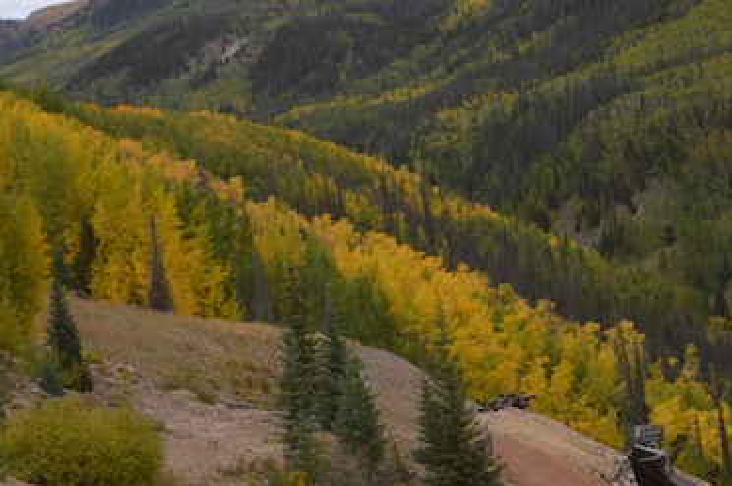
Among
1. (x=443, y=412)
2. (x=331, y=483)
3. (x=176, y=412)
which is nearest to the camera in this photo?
(x=331, y=483)

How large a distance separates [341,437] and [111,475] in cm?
638

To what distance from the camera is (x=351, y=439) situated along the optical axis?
3315cm

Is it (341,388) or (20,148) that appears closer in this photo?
(341,388)

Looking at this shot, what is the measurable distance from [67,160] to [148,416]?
33940 mm

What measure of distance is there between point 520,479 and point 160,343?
840 inches

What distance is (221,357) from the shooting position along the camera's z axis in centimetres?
5882

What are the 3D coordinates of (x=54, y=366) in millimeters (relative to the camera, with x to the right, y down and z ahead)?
(-10205, 4030, 42096)

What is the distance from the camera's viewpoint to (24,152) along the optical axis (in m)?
75.0

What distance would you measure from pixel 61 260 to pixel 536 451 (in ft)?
97.7

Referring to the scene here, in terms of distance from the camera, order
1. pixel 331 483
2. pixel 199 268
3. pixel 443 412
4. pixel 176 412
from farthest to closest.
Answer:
pixel 199 268, pixel 176 412, pixel 443 412, pixel 331 483

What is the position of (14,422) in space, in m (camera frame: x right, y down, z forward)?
(-8.91, 4.54, 32.90)

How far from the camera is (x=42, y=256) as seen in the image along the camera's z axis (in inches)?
2138

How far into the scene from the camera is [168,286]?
71.9 meters

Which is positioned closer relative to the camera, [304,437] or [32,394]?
[304,437]

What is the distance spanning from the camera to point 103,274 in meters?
71.0

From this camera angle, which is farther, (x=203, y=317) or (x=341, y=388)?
(x=203, y=317)

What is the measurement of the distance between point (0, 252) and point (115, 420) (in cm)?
2105

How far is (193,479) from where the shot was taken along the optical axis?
114 ft

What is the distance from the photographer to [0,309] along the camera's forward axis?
46.4 meters

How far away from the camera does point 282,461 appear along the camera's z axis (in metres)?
36.4

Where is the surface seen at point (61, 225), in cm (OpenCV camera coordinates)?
(-1720, -113, 7191)

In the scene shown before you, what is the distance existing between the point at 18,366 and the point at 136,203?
97.2ft
